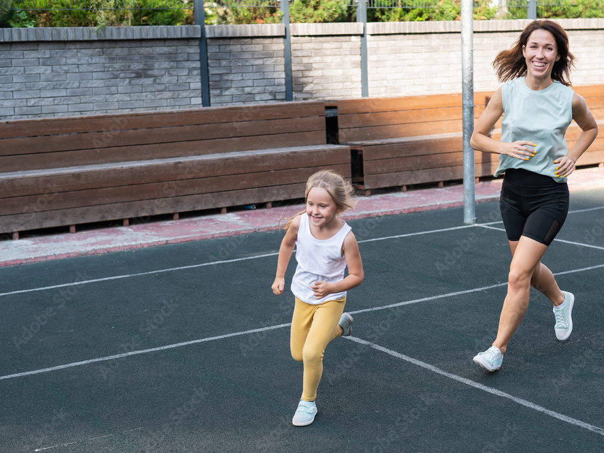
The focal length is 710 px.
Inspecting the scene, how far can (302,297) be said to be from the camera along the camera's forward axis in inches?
171

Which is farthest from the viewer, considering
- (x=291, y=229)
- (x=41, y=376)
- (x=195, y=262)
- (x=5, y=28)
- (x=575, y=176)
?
(x=575, y=176)

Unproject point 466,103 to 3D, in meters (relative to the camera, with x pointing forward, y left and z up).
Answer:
(10.28, -2.38, 1.78)

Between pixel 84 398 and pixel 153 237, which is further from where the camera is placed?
pixel 153 237

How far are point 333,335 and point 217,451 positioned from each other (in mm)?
999

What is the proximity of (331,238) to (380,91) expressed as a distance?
12.6m

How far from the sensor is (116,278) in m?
8.10

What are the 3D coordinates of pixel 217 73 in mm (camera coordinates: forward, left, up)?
(14430, 1707, 3085)

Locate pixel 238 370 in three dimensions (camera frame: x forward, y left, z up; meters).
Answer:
(5.19, 0.46, -1.05)

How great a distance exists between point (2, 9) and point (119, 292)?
7.42 m

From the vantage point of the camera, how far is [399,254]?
8743mm

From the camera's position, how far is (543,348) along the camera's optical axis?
17.6ft

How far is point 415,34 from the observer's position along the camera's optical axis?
16452 millimetres

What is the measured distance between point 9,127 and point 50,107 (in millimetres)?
2462

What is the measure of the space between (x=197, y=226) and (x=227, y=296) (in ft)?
12.6

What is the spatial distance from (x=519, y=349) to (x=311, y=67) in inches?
437

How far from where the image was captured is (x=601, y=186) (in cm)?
1341

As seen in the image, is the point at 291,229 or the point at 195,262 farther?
the point at 195,262

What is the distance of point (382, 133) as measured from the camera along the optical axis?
1365 cm

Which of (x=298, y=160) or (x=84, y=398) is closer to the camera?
(x=84, y=398)

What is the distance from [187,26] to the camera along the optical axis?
547 inches

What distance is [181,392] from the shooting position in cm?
484

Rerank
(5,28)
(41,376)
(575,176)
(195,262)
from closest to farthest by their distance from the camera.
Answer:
1. (41,376)
2. (195,262)
3. (5,28)
4. (575,176)
